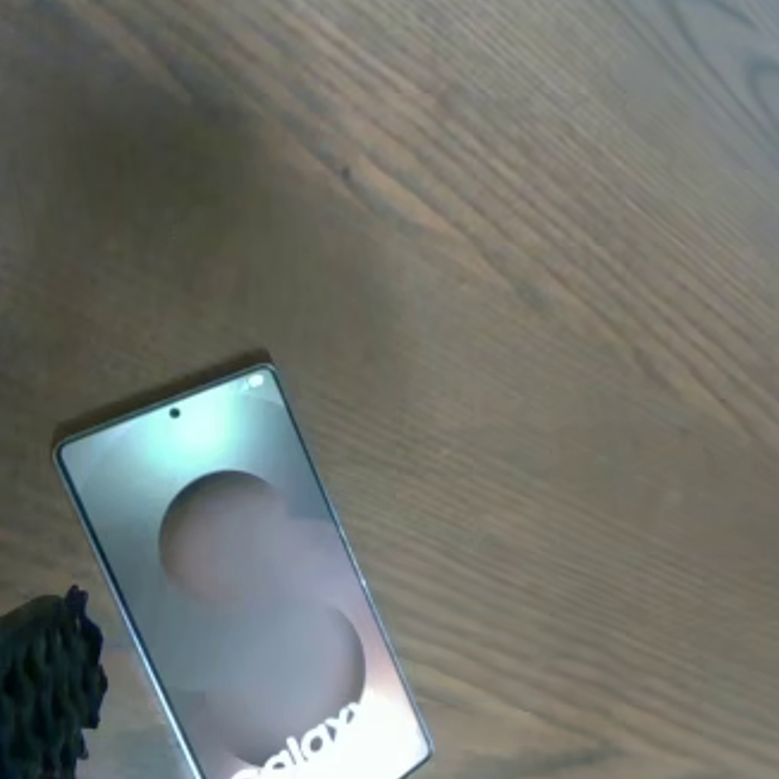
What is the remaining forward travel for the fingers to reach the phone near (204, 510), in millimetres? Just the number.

147

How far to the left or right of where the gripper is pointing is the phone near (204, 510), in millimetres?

94 to the left

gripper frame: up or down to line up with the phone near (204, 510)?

down

